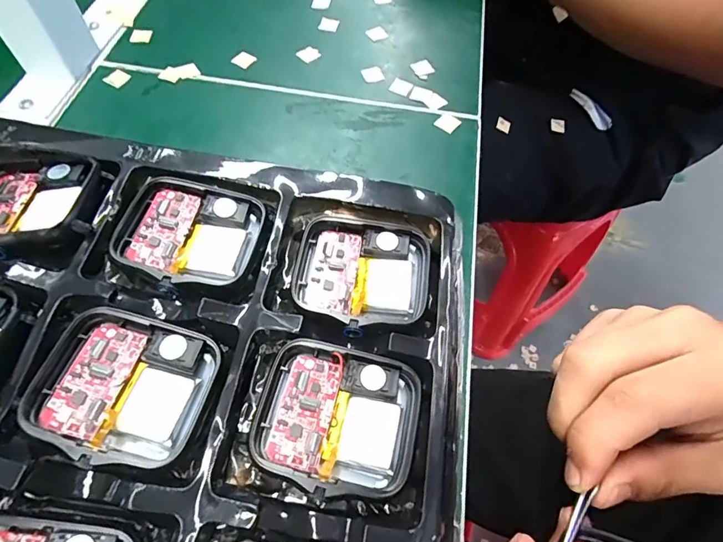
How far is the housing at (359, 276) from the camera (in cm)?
14.3
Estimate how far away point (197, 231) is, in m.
0.138
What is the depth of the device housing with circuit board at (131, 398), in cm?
11.9
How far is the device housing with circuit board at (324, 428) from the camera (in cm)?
12.1
